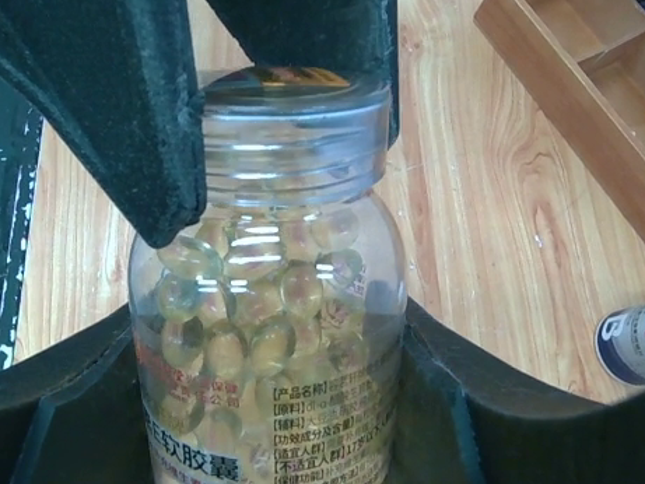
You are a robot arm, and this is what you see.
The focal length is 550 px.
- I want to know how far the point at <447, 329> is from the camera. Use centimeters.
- 10.7cm
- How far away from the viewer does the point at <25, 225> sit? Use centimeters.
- 34.7cm
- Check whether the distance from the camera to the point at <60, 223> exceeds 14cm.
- Yes
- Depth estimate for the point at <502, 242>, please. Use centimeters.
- 39.4cm
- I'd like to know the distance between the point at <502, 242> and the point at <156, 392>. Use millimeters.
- 340mm
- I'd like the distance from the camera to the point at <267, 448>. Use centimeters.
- 9.0cm
